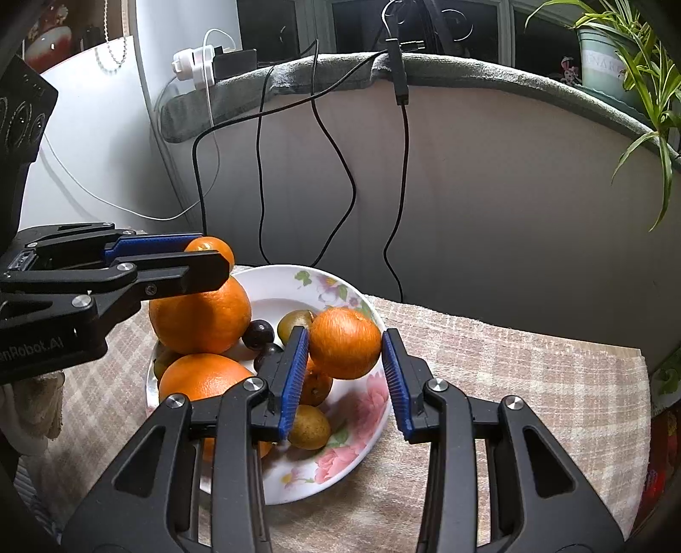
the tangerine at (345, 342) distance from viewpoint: 11.1 centimeters
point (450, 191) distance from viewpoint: 26.2 centimeters
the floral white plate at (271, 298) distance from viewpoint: 20.5 centimeters
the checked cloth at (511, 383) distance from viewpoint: 14.9 centimeters
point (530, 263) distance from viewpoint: 26.8 centimeters
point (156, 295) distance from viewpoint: 8.1 centimeters
